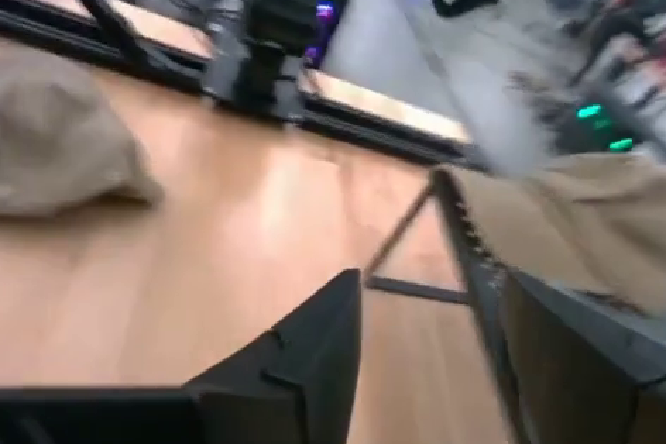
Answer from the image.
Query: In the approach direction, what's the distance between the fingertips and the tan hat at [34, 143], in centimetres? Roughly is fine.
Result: 26
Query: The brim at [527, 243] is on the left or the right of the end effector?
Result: right
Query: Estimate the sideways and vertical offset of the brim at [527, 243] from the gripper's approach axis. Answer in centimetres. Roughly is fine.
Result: right by 10 and down by 8
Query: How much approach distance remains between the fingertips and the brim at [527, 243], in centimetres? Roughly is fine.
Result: 21
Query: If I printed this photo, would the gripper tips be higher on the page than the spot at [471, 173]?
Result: no
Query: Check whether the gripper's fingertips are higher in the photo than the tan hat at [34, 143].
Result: no
